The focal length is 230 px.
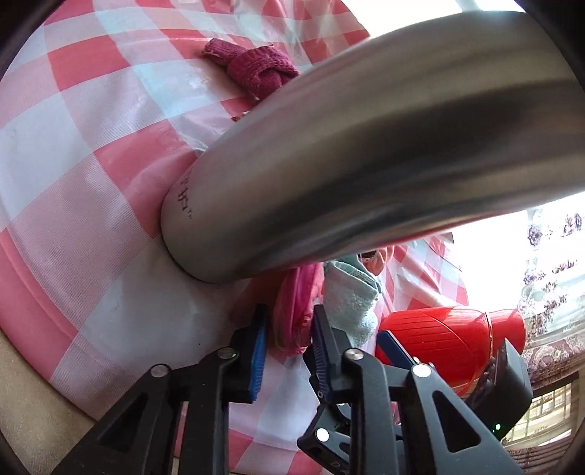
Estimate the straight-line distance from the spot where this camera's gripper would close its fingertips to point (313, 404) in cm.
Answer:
9.2

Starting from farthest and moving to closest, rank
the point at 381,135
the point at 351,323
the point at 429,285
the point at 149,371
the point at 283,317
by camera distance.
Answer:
the point at 429,285, the point at 351,323, the point at 283,317, the point at 149,371, the point at 381,135

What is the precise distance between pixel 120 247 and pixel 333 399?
0.102 meters

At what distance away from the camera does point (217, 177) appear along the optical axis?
6.3 centimetres

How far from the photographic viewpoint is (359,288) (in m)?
0.148

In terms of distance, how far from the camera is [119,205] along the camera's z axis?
0.079 m

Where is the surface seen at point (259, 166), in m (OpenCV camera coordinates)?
(-0.007, -0.022, 0.053)

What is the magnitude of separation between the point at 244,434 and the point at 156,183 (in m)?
0.146

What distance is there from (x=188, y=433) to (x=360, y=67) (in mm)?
96

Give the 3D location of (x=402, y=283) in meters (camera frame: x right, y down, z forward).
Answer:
(0.235, 0.065, 0.422)

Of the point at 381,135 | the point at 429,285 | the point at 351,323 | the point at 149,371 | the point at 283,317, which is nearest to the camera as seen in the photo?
the point at 381,135

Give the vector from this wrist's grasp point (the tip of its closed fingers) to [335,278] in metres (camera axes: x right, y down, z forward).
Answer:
(0.033, -0.016, 0.025)

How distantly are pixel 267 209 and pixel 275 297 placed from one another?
0.317 feet

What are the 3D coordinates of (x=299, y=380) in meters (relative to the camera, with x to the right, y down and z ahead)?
(0.008, 0.093, 0.145)

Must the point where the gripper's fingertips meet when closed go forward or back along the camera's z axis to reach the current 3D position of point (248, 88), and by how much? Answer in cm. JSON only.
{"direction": "forward", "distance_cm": 3.3}

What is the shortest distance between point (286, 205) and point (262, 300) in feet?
0.303

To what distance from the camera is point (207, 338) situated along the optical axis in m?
0.101

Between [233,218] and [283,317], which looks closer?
[233,218]

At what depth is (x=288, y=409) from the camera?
0.129 m

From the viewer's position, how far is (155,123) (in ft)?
0.318

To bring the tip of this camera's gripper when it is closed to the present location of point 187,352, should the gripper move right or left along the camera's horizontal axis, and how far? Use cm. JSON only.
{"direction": "left", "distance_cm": 4.7}

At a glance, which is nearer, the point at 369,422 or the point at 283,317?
the point at 369,422

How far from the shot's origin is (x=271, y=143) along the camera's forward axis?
50 mm

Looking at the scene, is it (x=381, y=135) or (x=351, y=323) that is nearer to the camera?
(x=381, y=135)

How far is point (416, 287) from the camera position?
0.414 metres

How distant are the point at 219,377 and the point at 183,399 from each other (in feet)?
0.061

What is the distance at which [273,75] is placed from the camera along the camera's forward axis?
0.152 metres
